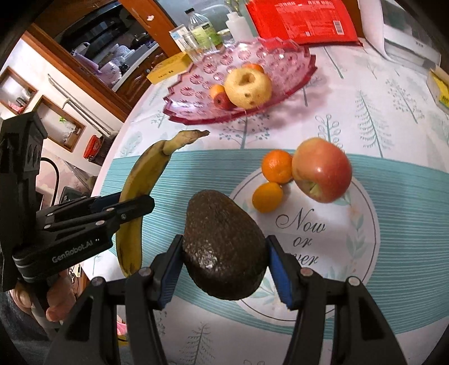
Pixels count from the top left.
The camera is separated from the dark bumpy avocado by 3.7 inches.
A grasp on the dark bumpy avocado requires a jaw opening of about 2.1 inches.
